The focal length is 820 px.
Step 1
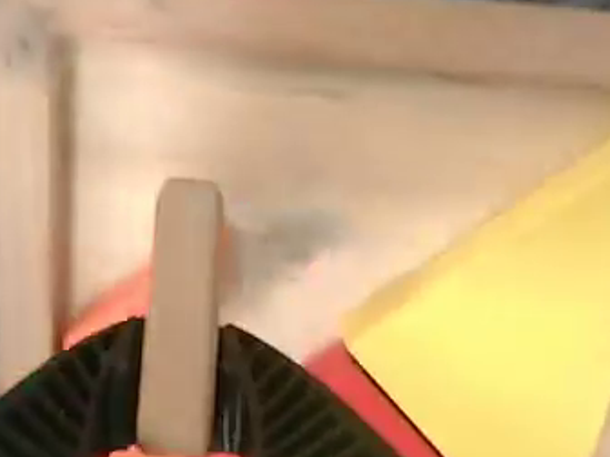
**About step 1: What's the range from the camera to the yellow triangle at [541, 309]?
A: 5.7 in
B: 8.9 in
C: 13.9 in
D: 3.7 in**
A

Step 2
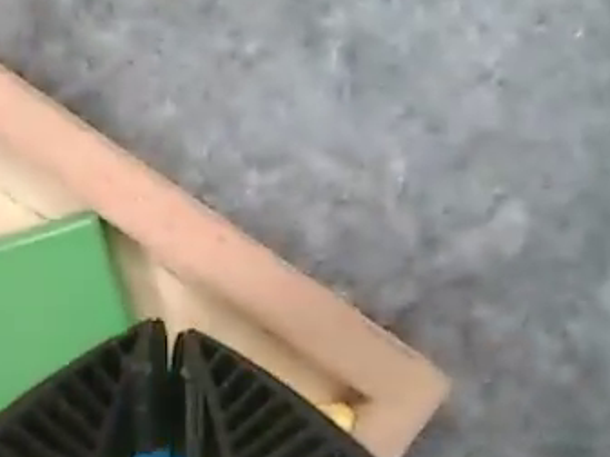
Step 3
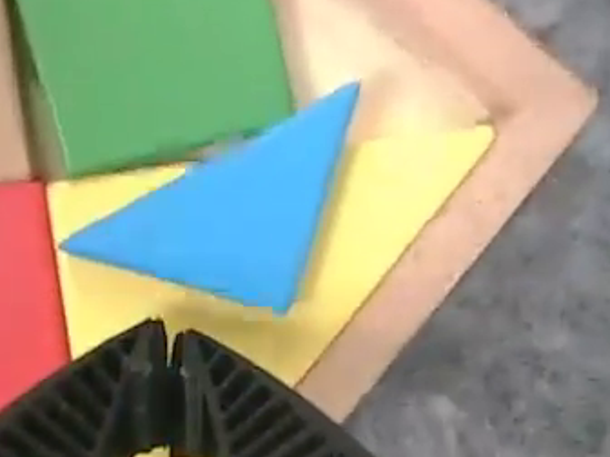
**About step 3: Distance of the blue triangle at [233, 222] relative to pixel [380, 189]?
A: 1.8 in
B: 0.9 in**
B

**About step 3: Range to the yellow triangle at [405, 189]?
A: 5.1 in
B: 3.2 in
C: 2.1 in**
A

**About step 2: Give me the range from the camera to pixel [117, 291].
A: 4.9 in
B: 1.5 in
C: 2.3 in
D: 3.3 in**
A

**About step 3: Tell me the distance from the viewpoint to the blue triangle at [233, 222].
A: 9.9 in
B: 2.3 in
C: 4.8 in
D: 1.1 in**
C

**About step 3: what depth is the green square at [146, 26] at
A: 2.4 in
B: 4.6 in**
B

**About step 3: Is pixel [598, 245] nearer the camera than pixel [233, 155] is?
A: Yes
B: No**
B

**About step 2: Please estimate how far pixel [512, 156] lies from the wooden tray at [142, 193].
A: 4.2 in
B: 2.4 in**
B

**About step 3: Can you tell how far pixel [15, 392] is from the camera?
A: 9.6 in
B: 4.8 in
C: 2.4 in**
B

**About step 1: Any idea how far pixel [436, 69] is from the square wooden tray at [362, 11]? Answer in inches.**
0.6 in.

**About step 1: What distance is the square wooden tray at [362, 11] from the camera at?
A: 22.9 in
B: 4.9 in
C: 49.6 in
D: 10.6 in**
B

